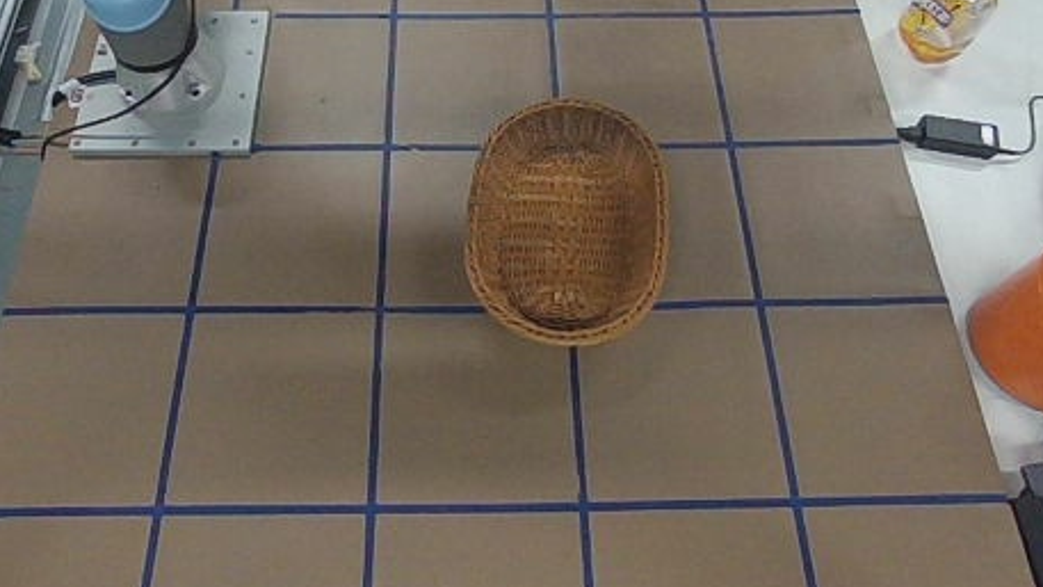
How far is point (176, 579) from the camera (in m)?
0.91
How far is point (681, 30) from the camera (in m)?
1.28
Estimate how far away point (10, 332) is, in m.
1.05
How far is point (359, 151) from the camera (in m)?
1.18
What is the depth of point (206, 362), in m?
1.03
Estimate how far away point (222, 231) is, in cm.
112.0
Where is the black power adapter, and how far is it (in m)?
(977, 140), 1.253 m
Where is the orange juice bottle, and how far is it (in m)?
(952, 1), 1.243 m
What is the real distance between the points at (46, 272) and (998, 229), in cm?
130.4
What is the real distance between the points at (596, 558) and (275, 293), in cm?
49.7
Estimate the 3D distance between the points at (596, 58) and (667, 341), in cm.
44.4
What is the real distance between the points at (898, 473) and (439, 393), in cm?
53.2
